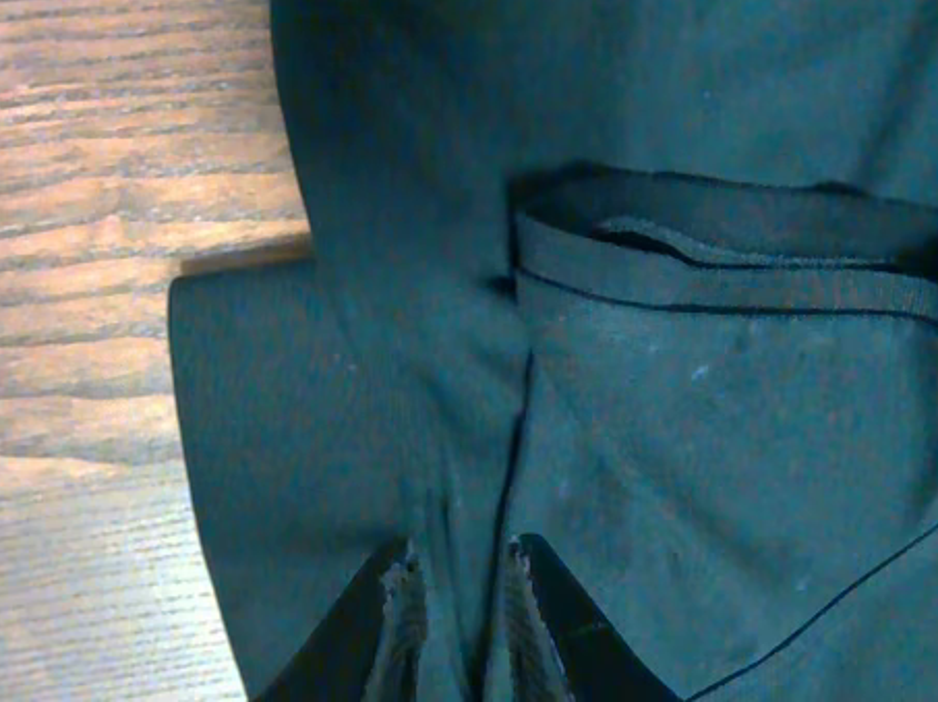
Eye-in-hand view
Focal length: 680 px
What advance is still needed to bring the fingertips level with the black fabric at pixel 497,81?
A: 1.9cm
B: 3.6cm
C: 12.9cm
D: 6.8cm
C
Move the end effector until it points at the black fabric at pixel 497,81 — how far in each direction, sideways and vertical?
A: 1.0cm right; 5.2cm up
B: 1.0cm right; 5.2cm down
A
